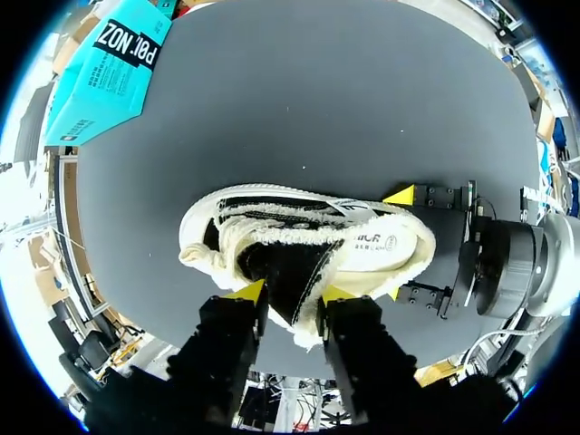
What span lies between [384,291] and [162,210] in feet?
0.949

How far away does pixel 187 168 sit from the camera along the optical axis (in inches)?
8.36

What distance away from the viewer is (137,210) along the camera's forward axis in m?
0.235

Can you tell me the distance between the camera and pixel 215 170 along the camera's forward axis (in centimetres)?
20.8

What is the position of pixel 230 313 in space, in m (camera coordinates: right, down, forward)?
(-0.028, 0.046, 0.077)

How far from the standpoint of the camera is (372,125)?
180mm

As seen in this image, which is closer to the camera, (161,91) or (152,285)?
(161,91)

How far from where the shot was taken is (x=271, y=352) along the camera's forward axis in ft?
0.810

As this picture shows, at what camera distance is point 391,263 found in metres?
0.173

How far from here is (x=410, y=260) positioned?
0.166 metres

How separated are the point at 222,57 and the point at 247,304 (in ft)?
0.929

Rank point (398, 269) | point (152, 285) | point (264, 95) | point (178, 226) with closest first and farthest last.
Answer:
point (398, 269) < point (264, 95) < point (178, 226) < point (152, 285)

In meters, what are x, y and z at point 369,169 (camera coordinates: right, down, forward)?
(0.082, -0.046, 0.188)

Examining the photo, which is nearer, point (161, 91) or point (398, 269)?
point (398, 269)

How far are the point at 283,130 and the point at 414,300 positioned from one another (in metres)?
0.226

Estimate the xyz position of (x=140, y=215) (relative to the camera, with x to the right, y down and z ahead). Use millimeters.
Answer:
(-239, 3, 235)

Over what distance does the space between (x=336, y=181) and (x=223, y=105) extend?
161mm

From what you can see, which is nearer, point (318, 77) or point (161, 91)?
point (318, 77)

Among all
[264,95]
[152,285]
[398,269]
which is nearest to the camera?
[398,269]

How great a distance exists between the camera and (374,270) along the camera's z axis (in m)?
0.176

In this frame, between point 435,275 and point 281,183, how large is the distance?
0.771 ft

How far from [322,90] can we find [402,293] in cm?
23.2

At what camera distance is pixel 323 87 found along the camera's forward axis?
17.9cm
